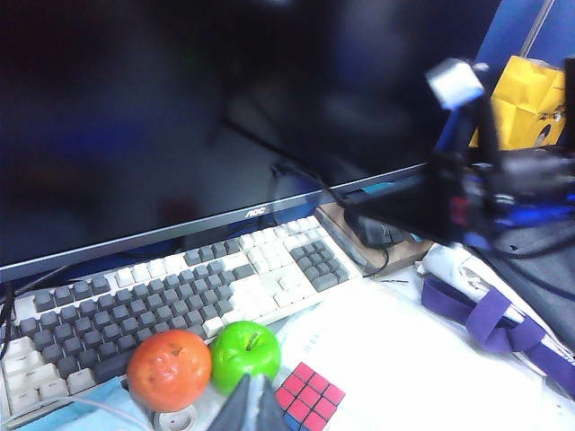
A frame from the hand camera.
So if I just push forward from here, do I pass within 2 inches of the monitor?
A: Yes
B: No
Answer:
B
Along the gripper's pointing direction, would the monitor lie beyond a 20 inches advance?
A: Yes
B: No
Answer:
B
